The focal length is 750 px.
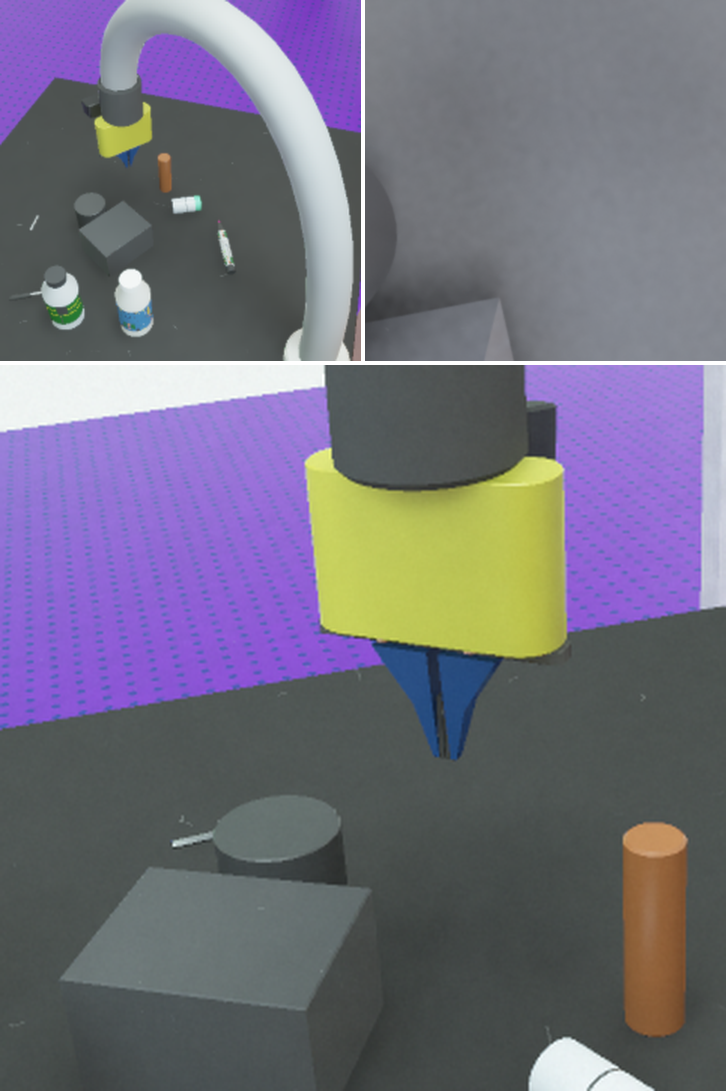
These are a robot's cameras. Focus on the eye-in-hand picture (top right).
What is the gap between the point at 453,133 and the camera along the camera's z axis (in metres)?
0.201

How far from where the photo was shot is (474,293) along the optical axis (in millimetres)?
208

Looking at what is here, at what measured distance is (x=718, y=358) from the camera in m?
0.210

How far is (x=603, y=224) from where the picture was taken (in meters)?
0.204

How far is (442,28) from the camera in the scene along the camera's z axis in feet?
0.643

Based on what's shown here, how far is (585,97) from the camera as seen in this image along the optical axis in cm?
19.9

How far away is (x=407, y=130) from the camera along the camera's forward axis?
20.1 cm

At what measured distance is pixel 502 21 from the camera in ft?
0.641

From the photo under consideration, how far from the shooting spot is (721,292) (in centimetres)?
20.7
